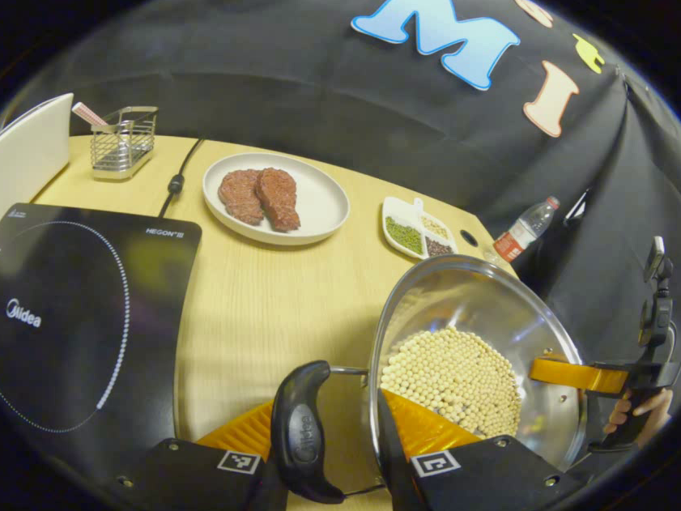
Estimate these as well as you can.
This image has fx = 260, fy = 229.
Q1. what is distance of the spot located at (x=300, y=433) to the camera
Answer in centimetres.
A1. 7.4

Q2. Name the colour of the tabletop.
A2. The tabletop is a light, yellowish wood colour.

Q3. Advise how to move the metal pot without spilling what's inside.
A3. Grip it firmly and keep it level.

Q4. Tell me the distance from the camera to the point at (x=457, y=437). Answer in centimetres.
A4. 7.1

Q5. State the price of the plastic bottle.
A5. Can't tell from the photo.

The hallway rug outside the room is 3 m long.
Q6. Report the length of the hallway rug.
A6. The hallway rug is 3 m long.

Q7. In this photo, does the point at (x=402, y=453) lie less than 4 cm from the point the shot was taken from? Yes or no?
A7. No

